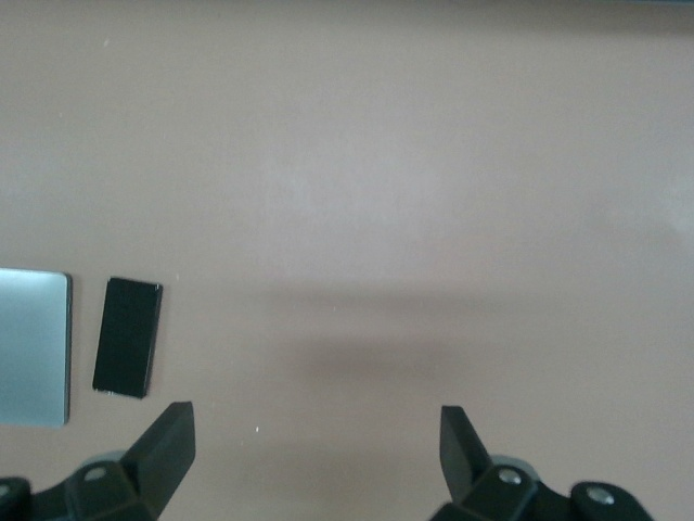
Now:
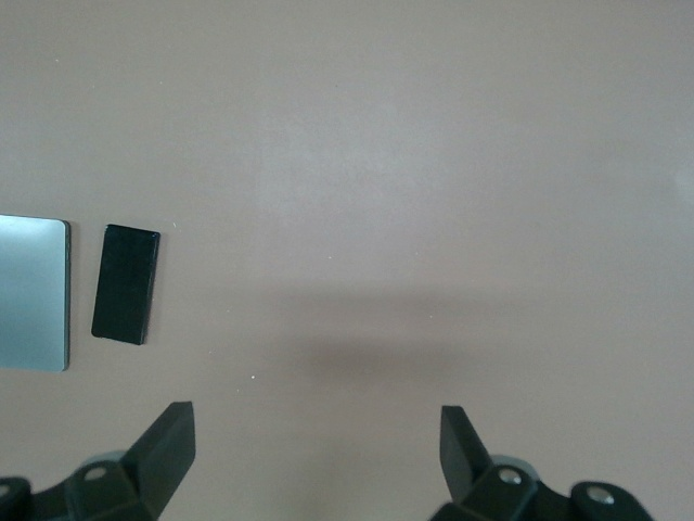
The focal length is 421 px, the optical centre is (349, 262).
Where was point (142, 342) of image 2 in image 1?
[144, 395]
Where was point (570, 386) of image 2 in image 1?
[577, 433]
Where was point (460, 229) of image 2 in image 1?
[464, 278]
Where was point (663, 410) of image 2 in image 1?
[671, 456]
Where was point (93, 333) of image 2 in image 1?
[94, 387]
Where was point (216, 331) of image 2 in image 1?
[220, 383]
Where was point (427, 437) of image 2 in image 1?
[435, 487]
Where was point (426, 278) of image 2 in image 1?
[431, 327]
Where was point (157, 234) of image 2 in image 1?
[160, 287]
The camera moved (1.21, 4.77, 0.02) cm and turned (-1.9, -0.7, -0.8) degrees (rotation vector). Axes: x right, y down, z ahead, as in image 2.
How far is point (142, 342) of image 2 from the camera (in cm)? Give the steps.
In image 1: (144, 395)
Lens distortion: small
Without the rotation = (144, 395) rotated by (1.9, 0.7, 0.8) degrees = (151, 376)
Shift in y = 376 - 342 = 34 px
Pixels from centre = 376 - 262 = 114 px
Depth = (focal length * move down - pixels from centre * move ahead) / shift = (421 * 4.77 - 114 * 0.02) / 34 = (2008.17 - 2.28) / 34 = 2005.89 / 34 = 59.0 cm
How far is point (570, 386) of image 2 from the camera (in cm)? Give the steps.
In image 1: (577, 433)
Lens distortion: small
Without the rotation = (577, 433) rotated by (1.9, 0.7, 0.8) degrees = (578, 421)
Shift in y = 421 - 386 = 35 px
Pixels from centre = 421 - 262 = 159 px
Depth = (focal length * move down - pixels from centre * move ahead) / shift = (421 * 4.77 - 159 * 0.02) / 35 = (2008.17 - 3.18) / 35 = 2004.99 / 35 = 57.3 cm
